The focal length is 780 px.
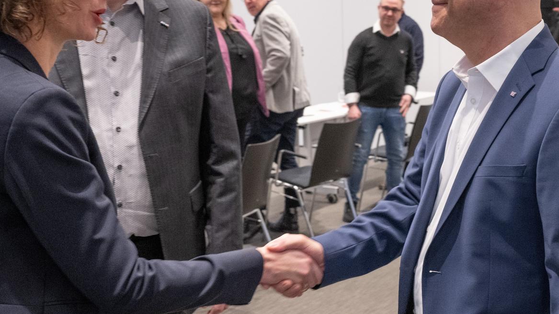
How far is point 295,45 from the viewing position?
239 inches

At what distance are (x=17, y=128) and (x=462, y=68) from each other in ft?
2.87

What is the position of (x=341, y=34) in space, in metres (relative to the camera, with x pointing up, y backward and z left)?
(1.58, -9.89, -0.80)

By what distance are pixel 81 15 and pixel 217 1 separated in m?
4.24

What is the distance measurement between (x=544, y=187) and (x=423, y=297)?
0.34 m

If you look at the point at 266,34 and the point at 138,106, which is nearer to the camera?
the point at 138,106

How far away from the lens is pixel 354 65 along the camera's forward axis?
20.6 ft

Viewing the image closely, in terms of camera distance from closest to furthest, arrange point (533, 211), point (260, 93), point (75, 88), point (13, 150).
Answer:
1. point (13, 150)
2. point (533, 211)
3. point (75, 88)
4. point (260, 93)

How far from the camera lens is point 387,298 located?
445 centimetres

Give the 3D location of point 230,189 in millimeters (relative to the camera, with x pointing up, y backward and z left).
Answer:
(-85, -2048, 128)

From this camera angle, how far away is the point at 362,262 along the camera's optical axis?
69.7 inches

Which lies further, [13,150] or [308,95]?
[308,95]

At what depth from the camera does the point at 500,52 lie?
1.45m

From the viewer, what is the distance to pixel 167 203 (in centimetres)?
192

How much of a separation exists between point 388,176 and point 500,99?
16.7 ft

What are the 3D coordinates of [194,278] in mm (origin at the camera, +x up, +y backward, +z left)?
(-211, -1354, 147)

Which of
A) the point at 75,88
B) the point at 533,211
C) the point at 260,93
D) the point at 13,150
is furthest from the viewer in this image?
the point at 260,93

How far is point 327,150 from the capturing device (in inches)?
210

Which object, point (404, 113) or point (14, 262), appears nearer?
point (14, 262)

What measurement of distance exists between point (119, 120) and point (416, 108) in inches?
280

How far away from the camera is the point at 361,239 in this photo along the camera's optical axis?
1.76 m

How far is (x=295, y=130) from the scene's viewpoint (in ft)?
20.3

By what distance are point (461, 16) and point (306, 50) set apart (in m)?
8.78
